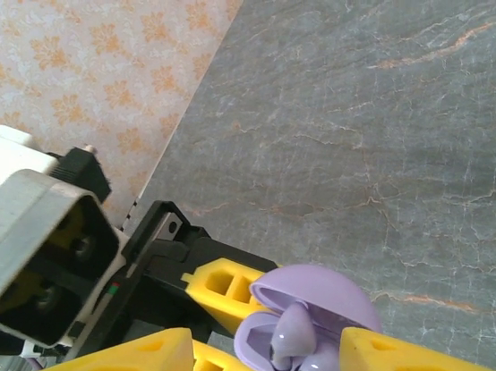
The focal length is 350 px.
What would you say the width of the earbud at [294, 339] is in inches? About 0.5 inches
